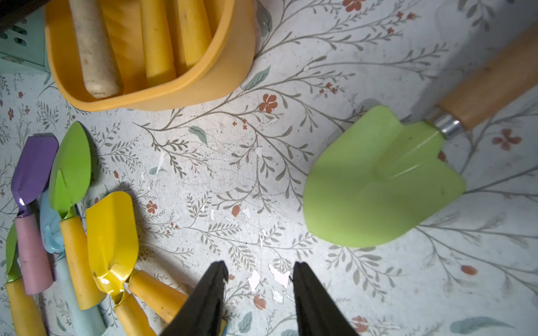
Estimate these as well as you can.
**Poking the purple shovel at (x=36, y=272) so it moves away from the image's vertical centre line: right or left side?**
right

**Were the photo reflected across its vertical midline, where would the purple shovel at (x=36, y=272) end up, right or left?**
right

